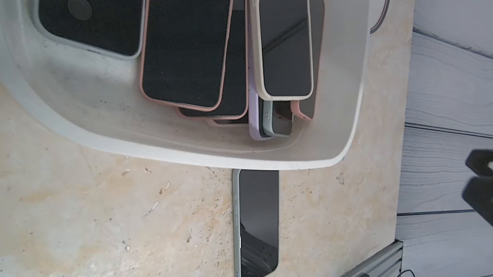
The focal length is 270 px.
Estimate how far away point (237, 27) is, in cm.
25.8
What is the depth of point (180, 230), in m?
0.28
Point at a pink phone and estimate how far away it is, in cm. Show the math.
Pixel: (185, 41)
Opposite edges: (145, 5), (231, 14)
Size in pixels = sqrt((231 - 145)^2 + (14 - 5)^2) = 86 px
Real size ≈ 7.9 cm
Distance from the camera = focal length * real size / size in pixels = 270 * 7.9 / 86 = 24.8 cm
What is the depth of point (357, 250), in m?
0.54
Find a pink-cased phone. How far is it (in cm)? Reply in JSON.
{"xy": [161, 102], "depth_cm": 23.6}
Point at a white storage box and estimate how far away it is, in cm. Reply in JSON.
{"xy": [74, 87], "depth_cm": 20.4}
